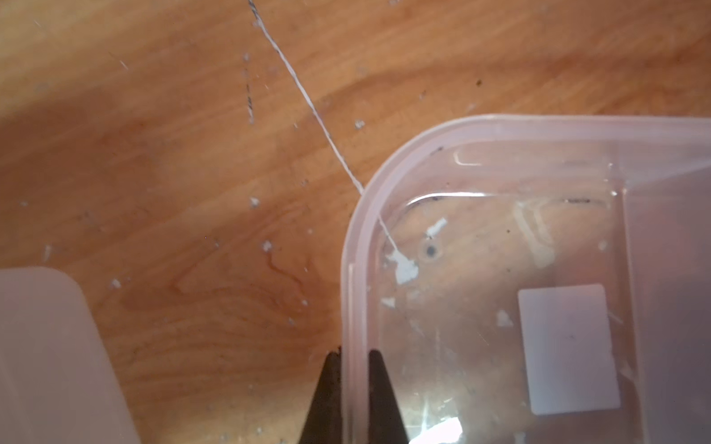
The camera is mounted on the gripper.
### distance point 609,7 and the white sticker at 570,350
A rough figure will do. Say it as you would aloud.
fourteen centimetres

### At what distance from the camera does the white sticker at 570,350 appear? A rough figure will do. Say it as you would aloud.
twelve centimetres

### Please tell me the depth of point 644,402 as seen from the camera. A rough figure will do. Say it as you would aloud.
twelve centimetres

